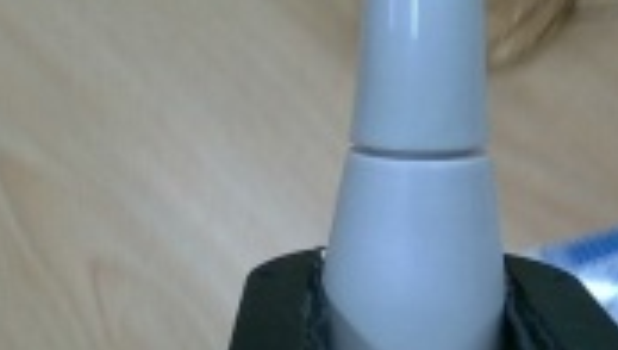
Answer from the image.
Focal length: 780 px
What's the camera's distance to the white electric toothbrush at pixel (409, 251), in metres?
Roughly 0.087 metres.
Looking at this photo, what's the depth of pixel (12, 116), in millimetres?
Roughly 273 millimetres.
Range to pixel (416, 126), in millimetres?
Roughly 88 millimetres.
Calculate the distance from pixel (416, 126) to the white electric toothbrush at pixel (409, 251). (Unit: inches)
Roughly 0.6 inches.
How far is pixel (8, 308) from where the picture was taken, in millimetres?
Roughly 232 millimetres.
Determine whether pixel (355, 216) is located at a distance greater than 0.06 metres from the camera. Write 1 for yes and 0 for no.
1
